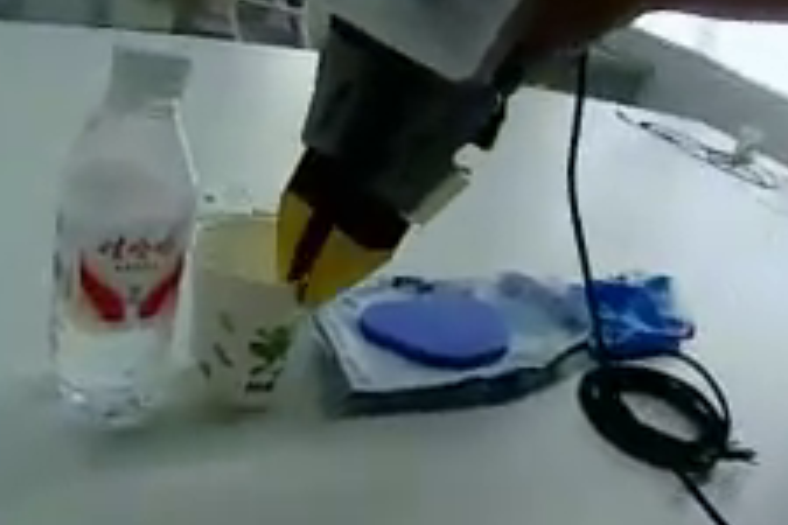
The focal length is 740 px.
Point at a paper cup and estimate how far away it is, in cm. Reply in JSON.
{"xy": [246, 327], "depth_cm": 33.6}
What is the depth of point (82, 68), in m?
0.782
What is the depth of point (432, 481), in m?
0.363
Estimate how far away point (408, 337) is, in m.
0.460
